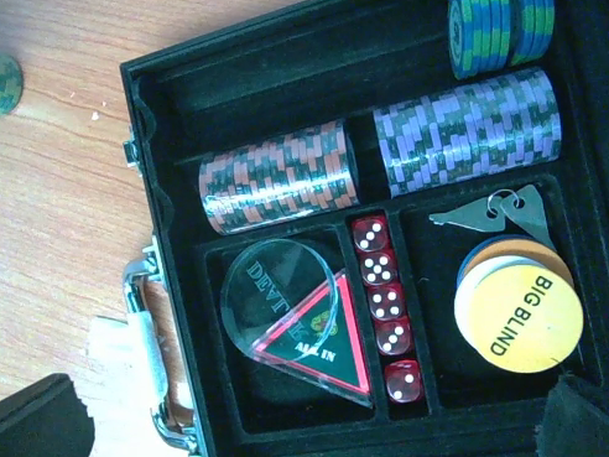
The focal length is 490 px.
How far would the fingers have to move in a straight line to touch the handle at (145, 269) in cm?
Answer: 18.3 centimetres.
Please tell me if, in the camera image, the end effector must shift up or down to be aimed at the case.
Answer: Down.
how far left or right do the fingers have to go to be in line with the case
Measure in cm.
Answer: Left 0.9 centimetres.
how much further forward from the jaw tips to the yellow disc at (526, 315)
Measure in cm.
Answer: 10.1 centimetres.
